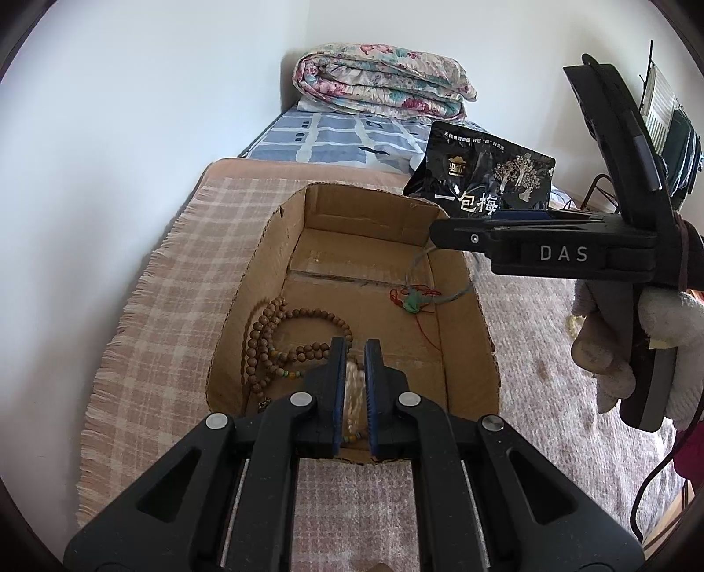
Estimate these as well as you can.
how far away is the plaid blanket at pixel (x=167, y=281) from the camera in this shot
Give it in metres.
0.242 m

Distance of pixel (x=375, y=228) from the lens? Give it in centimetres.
32.2 cm

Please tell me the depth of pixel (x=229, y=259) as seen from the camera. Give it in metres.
0.280 m

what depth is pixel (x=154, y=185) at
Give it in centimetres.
26.7 cm

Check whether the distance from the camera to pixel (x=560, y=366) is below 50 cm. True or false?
true

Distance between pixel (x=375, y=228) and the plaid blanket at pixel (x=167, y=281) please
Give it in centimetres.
24.9 cm

